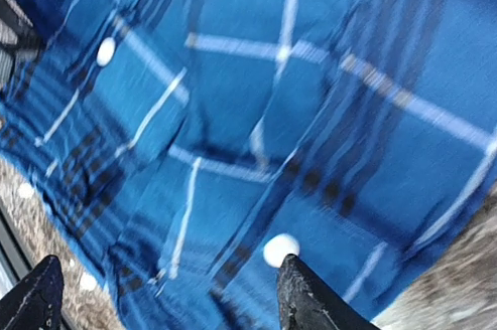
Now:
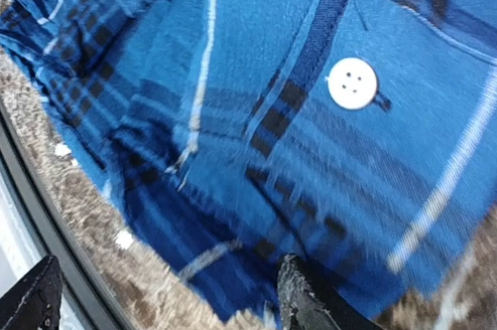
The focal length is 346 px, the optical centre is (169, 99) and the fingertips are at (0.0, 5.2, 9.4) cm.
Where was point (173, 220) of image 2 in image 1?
[148, 322]
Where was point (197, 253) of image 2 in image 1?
out of view
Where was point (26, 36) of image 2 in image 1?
[26, 154]
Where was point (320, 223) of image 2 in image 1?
[255, 329]
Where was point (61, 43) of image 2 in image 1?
[70, 179]
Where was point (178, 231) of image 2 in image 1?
out of view
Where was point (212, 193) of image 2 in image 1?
[180, 299]
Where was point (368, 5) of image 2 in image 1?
[297, 206]
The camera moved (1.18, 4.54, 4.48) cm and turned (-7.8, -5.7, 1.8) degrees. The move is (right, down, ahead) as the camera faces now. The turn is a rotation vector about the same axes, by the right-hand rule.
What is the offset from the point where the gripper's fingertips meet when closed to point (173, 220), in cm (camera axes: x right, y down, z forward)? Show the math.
Same point in image 1: (148, 322)
Lens distortion: too large to triangulate
Depth ≈ 11.1 cm
Right of the camera ≈ 0.1 cm
Down from the camera ≈ 4.1 cm
Offset = (right, down, depth) − fingertips = (0.1, 4.1, 11.1) − (0.0, 5.2, 9.4) = (0.1, -1.1, 1.7) cm
Would the fingertips close on that exact spot? no
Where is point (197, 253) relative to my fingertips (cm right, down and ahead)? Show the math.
Same point in image 1: out of view, so can't triangulate
Depth ≈ 10.3 cm
Right of the camera ≈ 0.9 cm
Down from the camera ≈ 4.9 cm
Offset = (right, down, depth) − fingertips = (0.9, 4.9, 10.3) − (0.0, 5.2, 9.4) = (0.9, -0.3, 0.9) cm
Would the fingertips close on that exact spot? maybe
